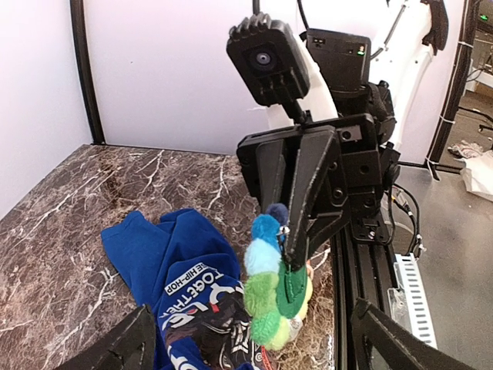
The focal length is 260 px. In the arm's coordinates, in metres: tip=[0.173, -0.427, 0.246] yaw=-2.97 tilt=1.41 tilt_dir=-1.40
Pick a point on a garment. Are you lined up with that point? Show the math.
Garment: pixel (179, 266)
Where the gripper would land if lowered straight down: (249, 330)
Offset right in the image ≈ -0.083 m
Offset up in the image ≈ 0.152 m
Image right, in the arm's axes = (cos(yaw), sin(yaw)) = (cos(-2.97), sin(-2.97)) = (-0.985, -0.171)
Image up, in the arm's axes = (-sin(yaw), cos(yaw)) = (0.171, -0.985)
Move = offset right × image right + offset up × image up = -0.083 × (-0.985, -0.171) + 0.152 × (0.171, -0.985) = (0.108, -0.136) m
New position = tip + move = (0.173, -0.427) + (0.108, -0.136) = (0.281, -0.563) m
Distance to move = √(0.108² + (-0.136)²) = 0.174 m
Lined up (within 0.02 m)? 0.174 ≥ 0.02, so no
